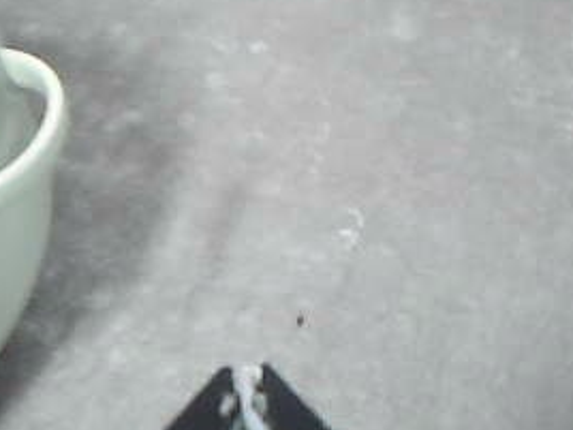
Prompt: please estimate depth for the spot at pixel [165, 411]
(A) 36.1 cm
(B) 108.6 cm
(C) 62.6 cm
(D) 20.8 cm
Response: (A)

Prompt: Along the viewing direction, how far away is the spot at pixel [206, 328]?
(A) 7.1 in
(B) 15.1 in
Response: (B)

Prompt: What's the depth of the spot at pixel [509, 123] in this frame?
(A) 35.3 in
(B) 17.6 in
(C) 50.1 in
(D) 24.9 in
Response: (B)

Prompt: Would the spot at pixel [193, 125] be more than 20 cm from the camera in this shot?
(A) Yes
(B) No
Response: (A)

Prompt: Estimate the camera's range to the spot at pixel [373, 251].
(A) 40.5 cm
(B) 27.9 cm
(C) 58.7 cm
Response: (A)

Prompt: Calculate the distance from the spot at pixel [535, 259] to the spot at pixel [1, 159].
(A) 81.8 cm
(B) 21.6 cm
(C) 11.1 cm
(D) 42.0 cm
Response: (B)

